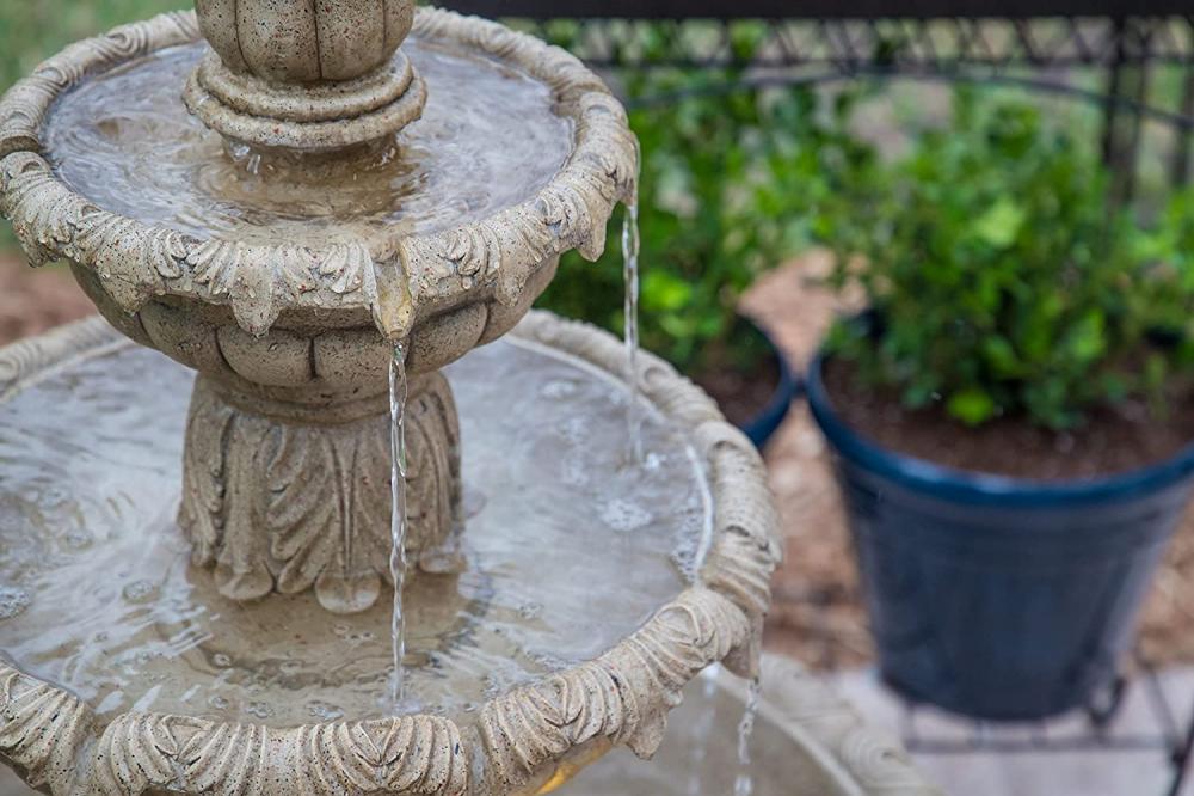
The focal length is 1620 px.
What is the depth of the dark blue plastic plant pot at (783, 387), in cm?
352.5
